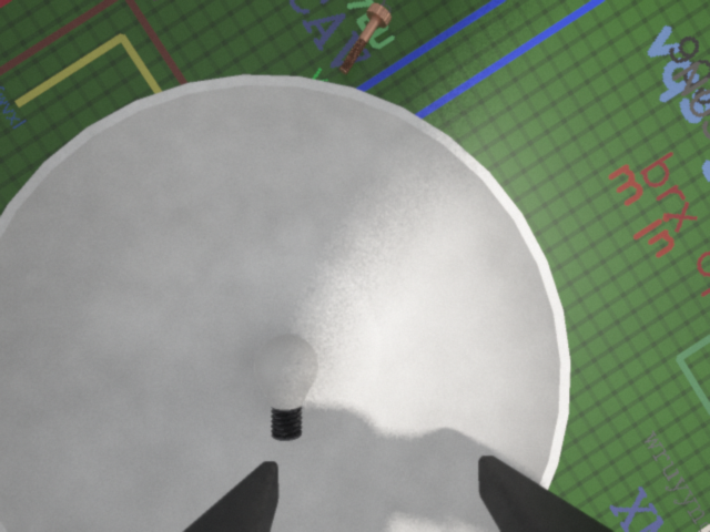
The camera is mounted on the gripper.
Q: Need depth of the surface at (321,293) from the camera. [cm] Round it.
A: roughly 19 cm
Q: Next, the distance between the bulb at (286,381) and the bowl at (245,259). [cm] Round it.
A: roughly 5 cm
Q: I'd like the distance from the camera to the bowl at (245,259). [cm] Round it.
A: roughly 19 cm
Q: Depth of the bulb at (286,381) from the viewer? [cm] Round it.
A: roughly 17 cm
